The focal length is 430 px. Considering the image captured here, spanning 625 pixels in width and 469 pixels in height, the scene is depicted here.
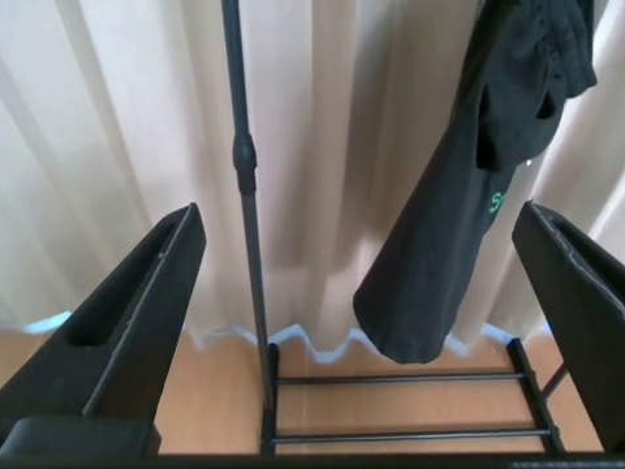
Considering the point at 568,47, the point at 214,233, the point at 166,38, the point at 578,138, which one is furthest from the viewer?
the point at 214,233

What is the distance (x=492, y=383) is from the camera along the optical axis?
1.259 m

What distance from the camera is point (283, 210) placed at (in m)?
1.012

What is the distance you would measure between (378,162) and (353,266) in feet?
1.025

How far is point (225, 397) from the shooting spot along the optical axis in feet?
4.061

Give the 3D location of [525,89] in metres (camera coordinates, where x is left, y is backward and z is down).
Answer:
(-0.218, -0.425, -0.149)

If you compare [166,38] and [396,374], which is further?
[396,374]

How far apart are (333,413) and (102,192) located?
2.732 feet

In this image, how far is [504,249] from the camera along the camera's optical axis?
40.65 inches

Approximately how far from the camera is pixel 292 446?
1128 mm

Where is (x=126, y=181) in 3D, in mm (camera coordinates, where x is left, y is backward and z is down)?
(406, -951, -116)

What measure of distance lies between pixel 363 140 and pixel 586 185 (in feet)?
1.709

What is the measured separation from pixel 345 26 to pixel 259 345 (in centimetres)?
66.9

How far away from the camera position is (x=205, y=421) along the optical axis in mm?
1189

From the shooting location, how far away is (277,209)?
3.307 ft

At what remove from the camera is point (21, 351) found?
1368 millimetres

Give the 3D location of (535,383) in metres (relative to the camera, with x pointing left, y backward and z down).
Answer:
(-0.658, -1.220, 0.440)

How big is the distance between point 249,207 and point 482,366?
3.283 feet

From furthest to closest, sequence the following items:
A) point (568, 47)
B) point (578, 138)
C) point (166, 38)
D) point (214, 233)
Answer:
point (214, 233), point (578, 138), point (166, 38), point (568, 47)

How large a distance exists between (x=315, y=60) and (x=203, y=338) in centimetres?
96.5

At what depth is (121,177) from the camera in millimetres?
947

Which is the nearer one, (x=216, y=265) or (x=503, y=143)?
(x=503, y=143)
